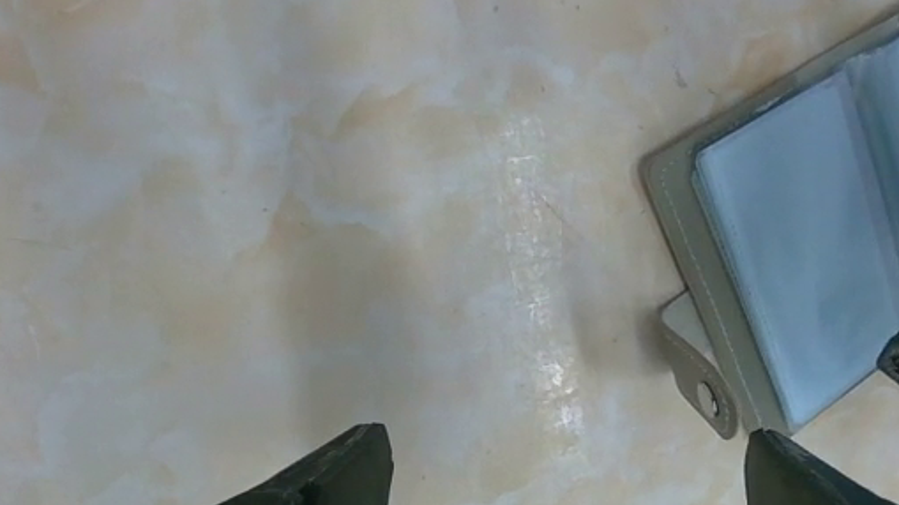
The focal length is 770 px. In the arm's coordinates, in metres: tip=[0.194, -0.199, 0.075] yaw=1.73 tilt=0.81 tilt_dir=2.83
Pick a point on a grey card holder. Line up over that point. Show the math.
Grey card holder: pixel (883, 170)
Going straight down, the gripper lands at: (460, 387)
Error right in the picture ≈ 0.134 m
Error up in the picture ≈ 0.060 m
Picture right, in the arm's axes = (cos(yaw), sin(yaw)) = (cos(1.73), sin(1.73)) = (-0.159, 0.987)
Picture up, in the arm's axes = (-sin(yaw), cos(yaw)) = (-0.987, -0.159)
Move = error right * picture right + error up * picture up = 0.134 * (-0.159, 0.987) + 0.060 * (-0.987, -0.159) = (-0.081, 0.123) m
Target = tip + move = (0.194, -0.199) + (-0.081, 0.123) = (0.113, -0.076) m
Length of the move = sqrt((-0.081)^2 + 0.123^2) = 0.147 m
Lined up to begin with (within 0.02 m)? 0.147 >= 0.02, so no
